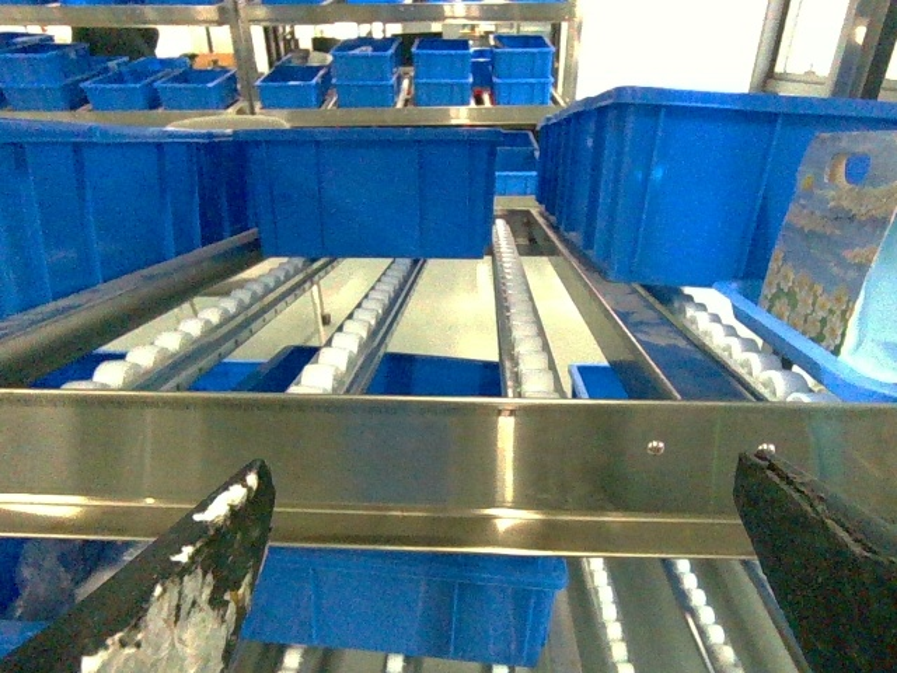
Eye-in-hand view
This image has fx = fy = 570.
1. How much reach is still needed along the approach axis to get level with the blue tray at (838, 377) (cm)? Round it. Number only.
18
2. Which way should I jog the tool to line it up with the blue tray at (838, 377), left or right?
right
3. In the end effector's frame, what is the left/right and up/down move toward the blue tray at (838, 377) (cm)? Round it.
20 to the right; 10 down
